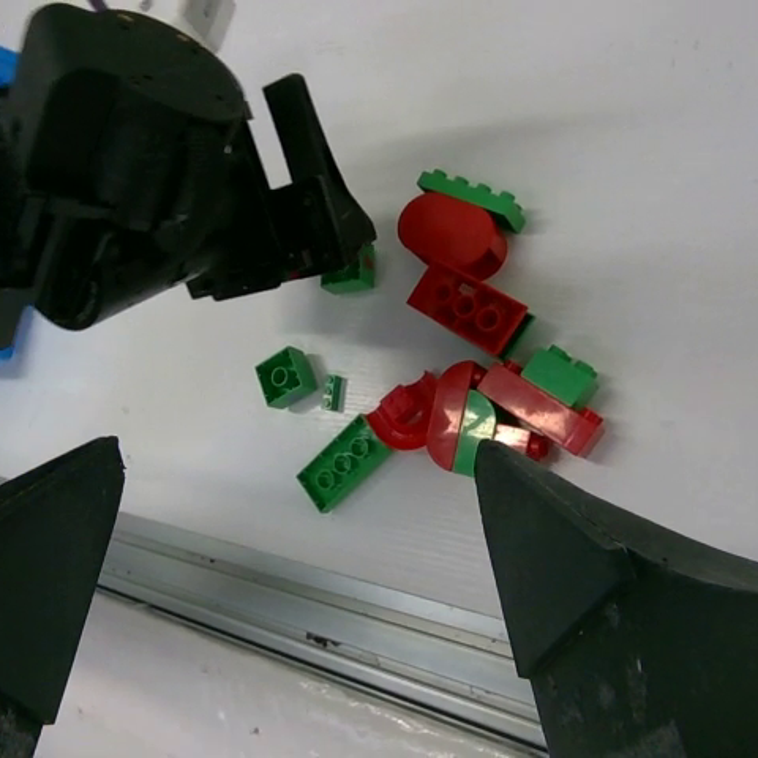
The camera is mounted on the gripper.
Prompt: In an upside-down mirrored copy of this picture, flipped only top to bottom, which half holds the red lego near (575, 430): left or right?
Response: right

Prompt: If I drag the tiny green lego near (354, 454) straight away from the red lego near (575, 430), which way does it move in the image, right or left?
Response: left

